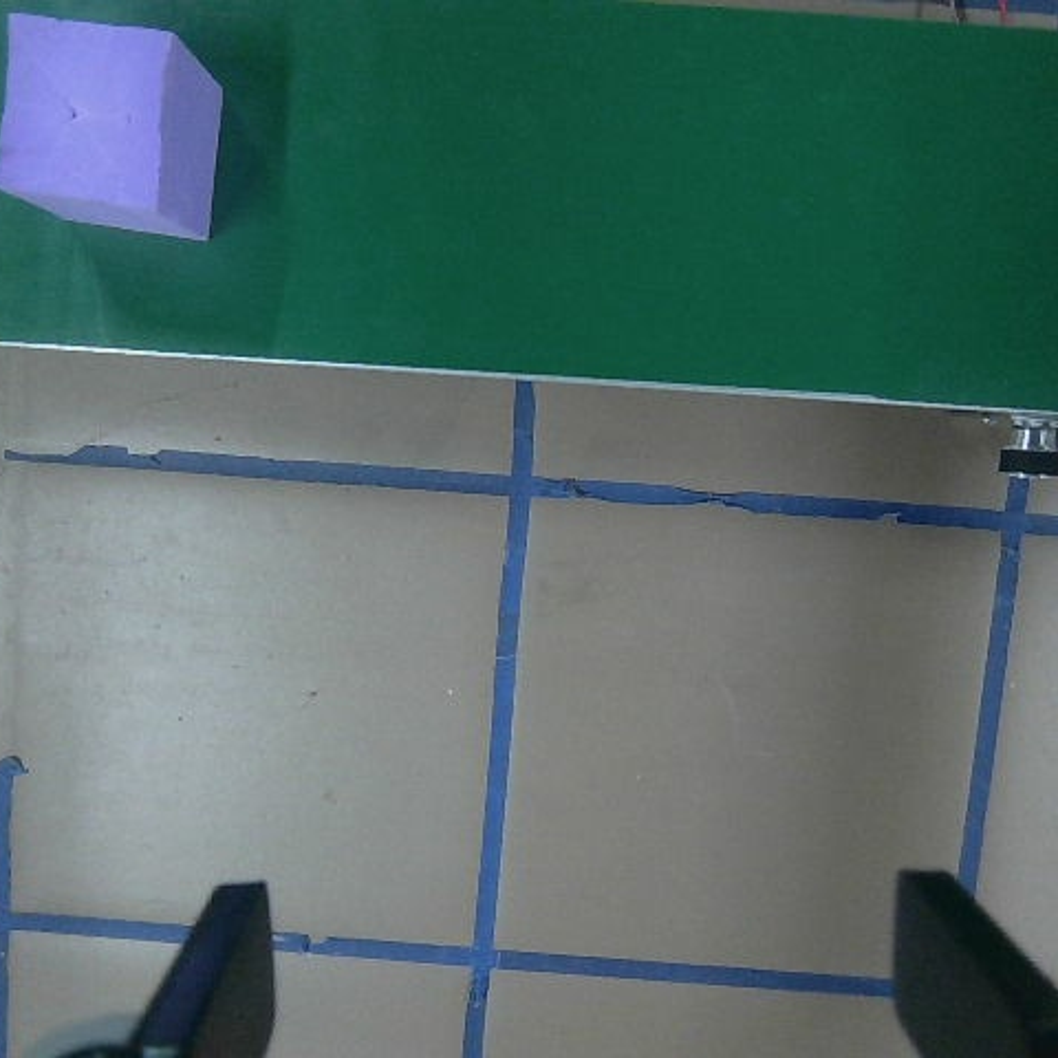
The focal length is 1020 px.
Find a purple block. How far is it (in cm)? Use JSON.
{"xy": [109, 126], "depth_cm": 36.5}
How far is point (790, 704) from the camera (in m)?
0.510
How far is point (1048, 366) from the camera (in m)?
0.416
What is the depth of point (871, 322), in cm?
41.5
